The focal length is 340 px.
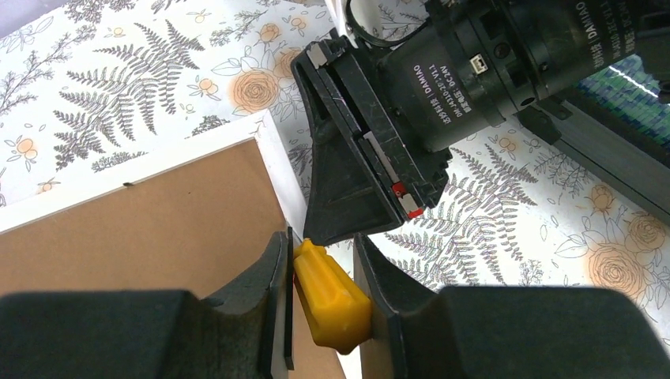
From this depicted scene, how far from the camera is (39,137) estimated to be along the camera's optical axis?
280mm

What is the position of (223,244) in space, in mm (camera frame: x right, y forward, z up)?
(-79, 237, -36)

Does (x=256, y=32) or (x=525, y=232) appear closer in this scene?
(x=525, y=232)

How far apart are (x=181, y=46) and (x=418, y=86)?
0.24 m

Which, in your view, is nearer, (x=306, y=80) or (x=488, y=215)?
(x=306, y=80)

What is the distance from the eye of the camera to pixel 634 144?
0.22 metres

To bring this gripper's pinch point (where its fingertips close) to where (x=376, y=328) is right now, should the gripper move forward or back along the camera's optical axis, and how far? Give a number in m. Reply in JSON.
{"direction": "back", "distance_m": 0.073}

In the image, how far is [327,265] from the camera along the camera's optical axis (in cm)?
10.7

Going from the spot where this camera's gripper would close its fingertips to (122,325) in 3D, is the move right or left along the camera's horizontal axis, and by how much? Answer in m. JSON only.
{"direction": "left", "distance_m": 0.018}

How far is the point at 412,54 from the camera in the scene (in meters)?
0.15

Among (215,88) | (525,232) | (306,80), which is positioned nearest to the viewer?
(306,80)

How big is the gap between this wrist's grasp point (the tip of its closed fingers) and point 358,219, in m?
0.05

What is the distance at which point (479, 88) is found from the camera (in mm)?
142

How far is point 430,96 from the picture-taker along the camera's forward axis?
152 mm

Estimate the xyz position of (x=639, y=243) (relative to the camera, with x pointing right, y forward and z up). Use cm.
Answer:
(22.9, 25.4, -3.8)

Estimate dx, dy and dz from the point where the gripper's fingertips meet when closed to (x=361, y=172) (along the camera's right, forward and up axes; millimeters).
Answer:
(16, 37, 30)

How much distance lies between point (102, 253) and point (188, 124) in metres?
0.12

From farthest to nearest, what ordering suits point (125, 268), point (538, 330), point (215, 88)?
point (215, 88), point (125, 268), point (538, 330)

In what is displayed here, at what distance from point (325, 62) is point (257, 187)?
0.12 m

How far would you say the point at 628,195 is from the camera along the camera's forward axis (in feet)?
0.81

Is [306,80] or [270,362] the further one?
[306,80]

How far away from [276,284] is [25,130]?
12.73 inches

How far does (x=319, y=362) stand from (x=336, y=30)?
0.20 metres

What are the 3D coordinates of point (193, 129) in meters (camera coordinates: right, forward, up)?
(-0.119, 0.280, 0.052)

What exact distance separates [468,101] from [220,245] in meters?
0.18

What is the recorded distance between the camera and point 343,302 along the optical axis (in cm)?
9.0

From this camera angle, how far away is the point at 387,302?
7.1 cm
